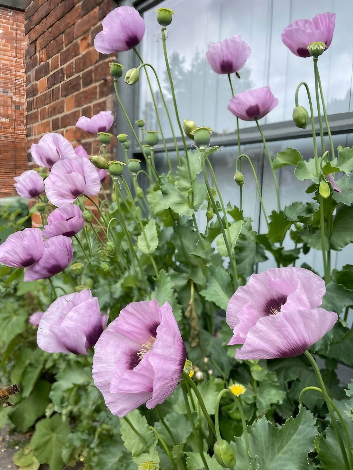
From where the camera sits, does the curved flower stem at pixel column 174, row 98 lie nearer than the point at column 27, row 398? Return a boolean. true
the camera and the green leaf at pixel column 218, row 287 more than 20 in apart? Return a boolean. true
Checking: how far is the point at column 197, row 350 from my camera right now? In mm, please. The depth is 720 mm.
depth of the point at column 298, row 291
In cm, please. Roughly 36.2 cm from the viewpoint.
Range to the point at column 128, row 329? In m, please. 0.410 m or so.
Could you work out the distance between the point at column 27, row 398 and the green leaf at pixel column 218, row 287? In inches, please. They're about 21.6 in apart.
